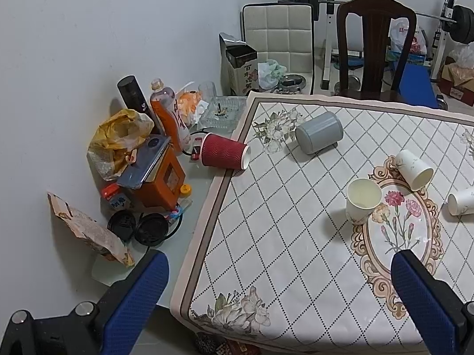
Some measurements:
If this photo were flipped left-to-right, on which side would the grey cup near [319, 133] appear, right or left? Left.
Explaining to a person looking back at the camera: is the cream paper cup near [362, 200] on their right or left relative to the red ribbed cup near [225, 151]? Left.
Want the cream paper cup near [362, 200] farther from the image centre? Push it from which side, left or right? Left.
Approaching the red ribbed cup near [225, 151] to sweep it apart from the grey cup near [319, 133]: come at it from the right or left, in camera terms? Right.
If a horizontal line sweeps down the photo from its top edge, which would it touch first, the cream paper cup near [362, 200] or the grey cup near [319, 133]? The grey cup.
